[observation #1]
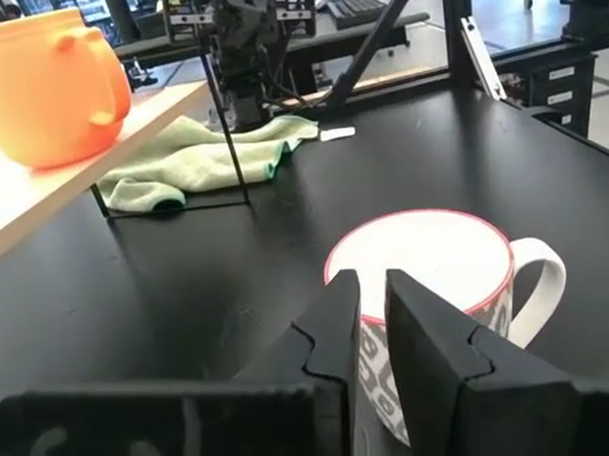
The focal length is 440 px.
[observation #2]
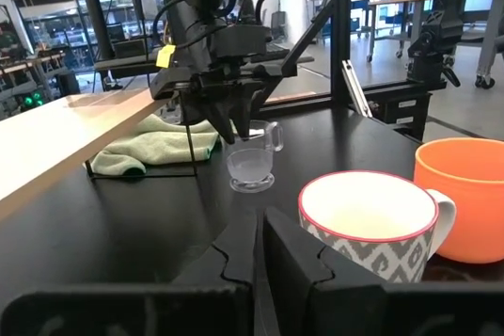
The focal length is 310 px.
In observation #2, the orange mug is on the right.
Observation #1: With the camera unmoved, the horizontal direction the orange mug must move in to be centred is right.
